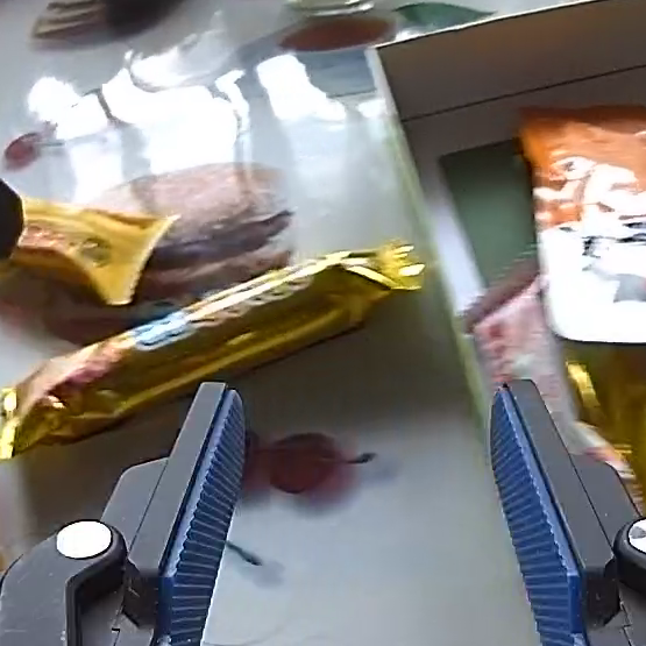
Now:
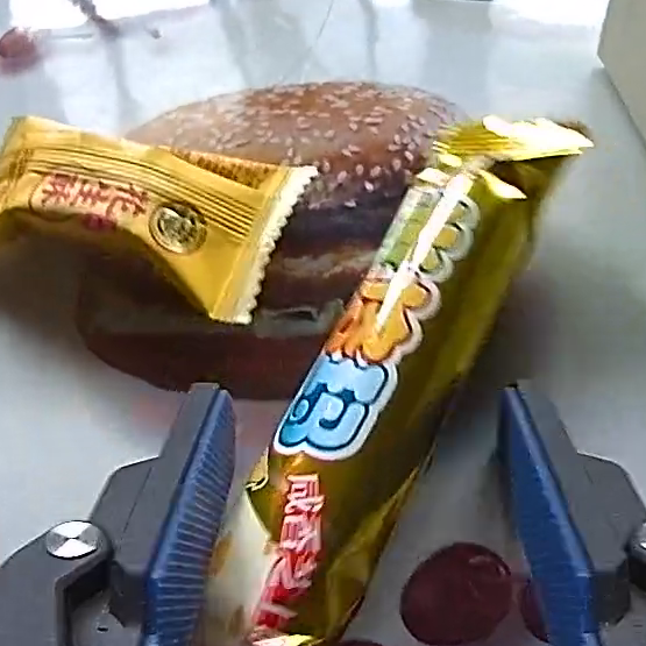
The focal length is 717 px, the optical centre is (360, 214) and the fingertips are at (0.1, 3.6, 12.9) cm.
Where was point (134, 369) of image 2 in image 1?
[76, 340]
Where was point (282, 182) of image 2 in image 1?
[158, 226]
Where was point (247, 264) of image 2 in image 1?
[130, 272]
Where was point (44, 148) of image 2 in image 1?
[26, 211]
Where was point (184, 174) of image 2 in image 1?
[100, 222]
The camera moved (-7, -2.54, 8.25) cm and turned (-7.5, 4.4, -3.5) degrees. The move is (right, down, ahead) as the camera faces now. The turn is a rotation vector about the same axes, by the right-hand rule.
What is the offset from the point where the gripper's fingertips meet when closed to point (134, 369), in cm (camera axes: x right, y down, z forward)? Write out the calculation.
Same point in image 1: (76, 340)
Lens distortion: large, but it has little effect on this depth
Corrected for the turn = (76, 340) rotated by (7.5, -4.4, 3.5) degrees = (10, 228)
Parallax in y = 228 − 369 = -141 px
Pixels from centre = 228 − 214 = 14 px
Depth = (focal length × move down − pixels from centre × move ahead) / parallax = (717 × (-2.54) − 14 × 8.25) / (-141) = (-1821.18 − 115.5) / (-141) = -1936.68 / (-141) = 13.7 cm
Right of the camera ≈ -4.6 cm
Down from the camera ≈ 3.1 cm
Offset = (right, down, depth) − fingertips = (-4.6, 3.1, 13.7) − (0.1, 3.6, 12.9) = (-4.7, -0.5, 0.8) cm
Is that point where the fingertips would close? maybe
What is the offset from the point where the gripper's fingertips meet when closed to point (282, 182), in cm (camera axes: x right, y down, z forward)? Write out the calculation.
Same point in image 1: (158, 226)
Lens distortion: small
Corrected for the turn = (158, 226) rotated by (7.5, -4.4, 3.5) degrees = (98, 116)
Parallax in x = 98 − 282 = -184 px
Pixels from centre = 98 − 360 = -262 px
Depth = (focal length × move right − pixels from centre × move ahead) / parallax = (717 × (-7) − (-262) × 8.25) / (-184) = (-5019 − (-2161.5)) / (-184) = -2857.5 / (-184) = 15.5 cm
Right of the camera = (x − centre x) × depth / focal length = (282 − 360) × 15.5 / 717 = -1.7 cm
Down from the camera = (y − centre y) × depth / focal length = (182 − 214) × 15.5 / 717 = -0.7 cm
Offset = (right, down, depth) − fingertips = (-1.7, -0.7, 15.5) − (0.1, 3.6, 12.9) = (-1.8, -4.3, 2.6) cm
Is that point where the fingertips would close? no
